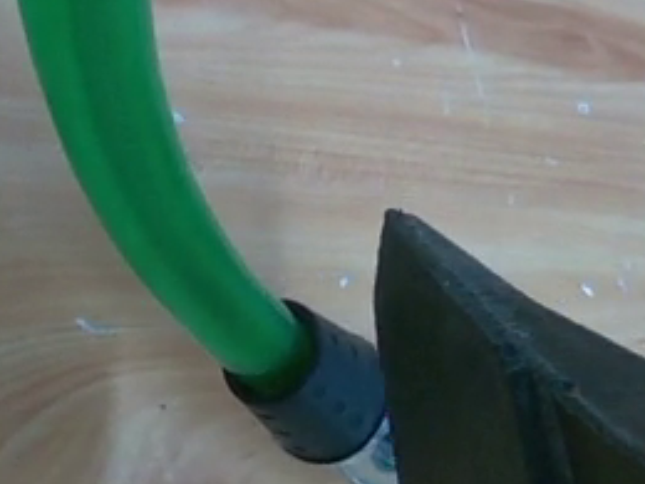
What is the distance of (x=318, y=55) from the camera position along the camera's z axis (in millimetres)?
208

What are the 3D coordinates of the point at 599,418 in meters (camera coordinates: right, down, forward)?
(0.020, 0.013, 0.087)

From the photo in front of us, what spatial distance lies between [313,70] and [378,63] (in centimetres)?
1.6

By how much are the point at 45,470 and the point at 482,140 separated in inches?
4.44

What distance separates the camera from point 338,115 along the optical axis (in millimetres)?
211

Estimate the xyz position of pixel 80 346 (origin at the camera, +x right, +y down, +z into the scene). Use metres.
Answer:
(-0.041, 0.017, 0.179)

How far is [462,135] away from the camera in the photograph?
229mm

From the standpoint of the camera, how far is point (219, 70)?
195mm

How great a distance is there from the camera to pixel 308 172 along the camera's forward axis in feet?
0.68

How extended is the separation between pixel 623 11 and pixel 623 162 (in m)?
0.04

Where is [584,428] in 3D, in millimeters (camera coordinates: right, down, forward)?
(19, 13, 85)

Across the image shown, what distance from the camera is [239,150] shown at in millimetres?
198

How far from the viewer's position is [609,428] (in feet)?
0.28

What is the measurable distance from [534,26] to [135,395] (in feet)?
0.40

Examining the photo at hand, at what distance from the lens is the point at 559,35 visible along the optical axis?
0.806 ft

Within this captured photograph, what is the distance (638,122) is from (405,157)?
70 millimetres

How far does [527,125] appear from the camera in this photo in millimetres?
239
